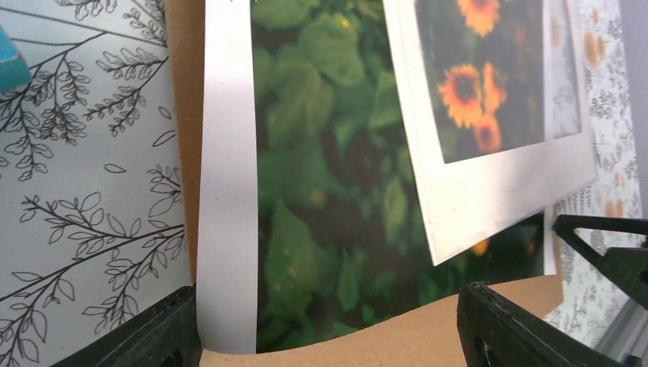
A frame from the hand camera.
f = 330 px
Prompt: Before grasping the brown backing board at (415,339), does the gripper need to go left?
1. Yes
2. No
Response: 2

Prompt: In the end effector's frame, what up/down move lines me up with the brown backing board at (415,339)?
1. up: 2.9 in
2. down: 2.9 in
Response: 2

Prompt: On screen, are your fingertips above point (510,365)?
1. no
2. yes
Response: 2

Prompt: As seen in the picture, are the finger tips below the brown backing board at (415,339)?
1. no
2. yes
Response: 1

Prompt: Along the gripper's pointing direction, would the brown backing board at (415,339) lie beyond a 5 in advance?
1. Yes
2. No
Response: 2

